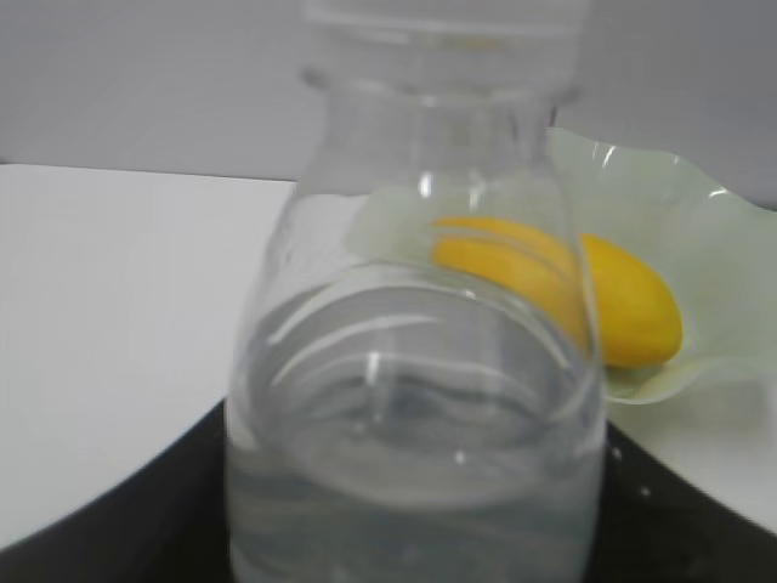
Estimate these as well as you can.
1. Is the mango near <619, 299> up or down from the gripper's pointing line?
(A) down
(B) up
A
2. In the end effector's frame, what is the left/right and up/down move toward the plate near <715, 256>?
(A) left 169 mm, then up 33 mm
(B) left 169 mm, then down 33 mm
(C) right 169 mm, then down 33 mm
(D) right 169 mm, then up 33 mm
C
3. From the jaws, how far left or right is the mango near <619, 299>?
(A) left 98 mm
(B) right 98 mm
B
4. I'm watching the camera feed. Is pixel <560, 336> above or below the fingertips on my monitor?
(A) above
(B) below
A
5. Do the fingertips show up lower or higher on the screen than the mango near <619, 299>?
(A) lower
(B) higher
A
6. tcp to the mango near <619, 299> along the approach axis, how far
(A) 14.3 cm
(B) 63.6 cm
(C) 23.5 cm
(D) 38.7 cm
A
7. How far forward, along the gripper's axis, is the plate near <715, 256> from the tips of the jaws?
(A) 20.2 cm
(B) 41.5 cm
A
